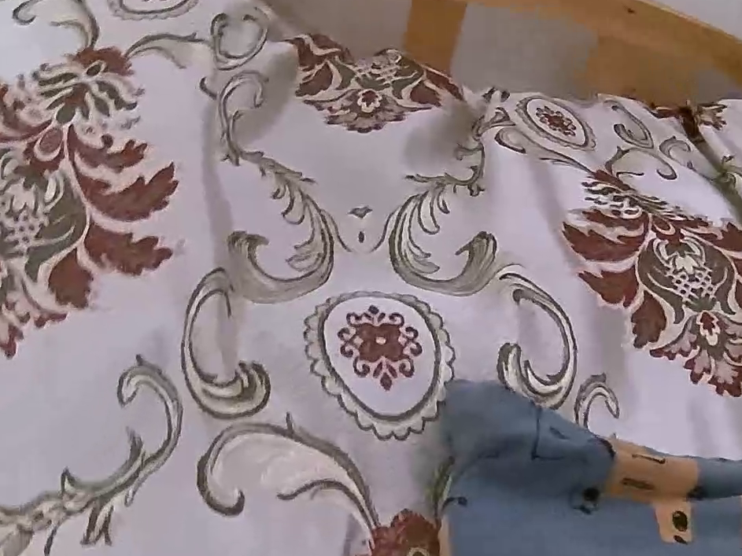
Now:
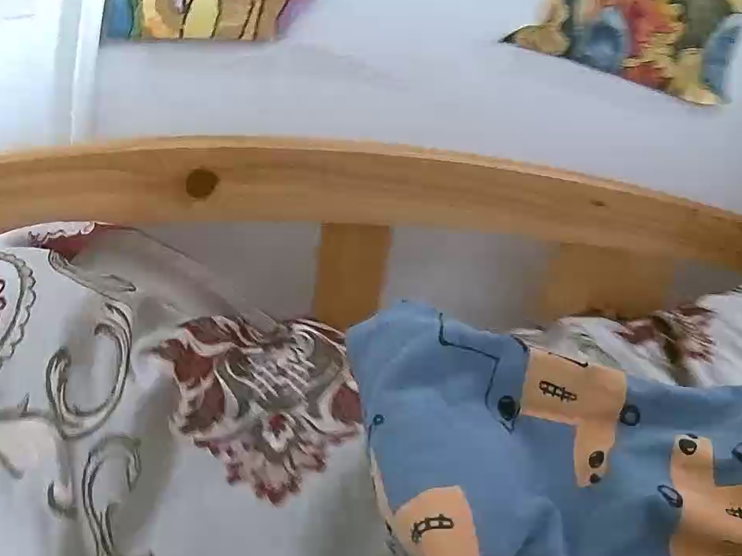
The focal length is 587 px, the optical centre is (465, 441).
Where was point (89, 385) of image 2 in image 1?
[239, 40]
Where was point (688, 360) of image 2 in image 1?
[702, 125]
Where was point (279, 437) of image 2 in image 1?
[371, 103]
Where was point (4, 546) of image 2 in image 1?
[164, 96]
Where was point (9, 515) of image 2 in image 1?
[172, 82]
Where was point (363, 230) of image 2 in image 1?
[445, 3]
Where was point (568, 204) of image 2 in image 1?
[607, 6]
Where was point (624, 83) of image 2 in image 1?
out of view
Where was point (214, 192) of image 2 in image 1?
out of view
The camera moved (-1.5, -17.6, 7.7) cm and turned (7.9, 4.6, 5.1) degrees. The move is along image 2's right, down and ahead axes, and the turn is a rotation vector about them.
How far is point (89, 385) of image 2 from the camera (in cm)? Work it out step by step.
Match in image 1: (239, 40)
Lens distortion: too large to triangulate
Depth ≈ 23.2 cm
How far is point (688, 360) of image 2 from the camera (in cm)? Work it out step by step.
Match in image 1: (702, 125)
Lens distortion: too large to triangulate
Depth ≈ 41.6 cm
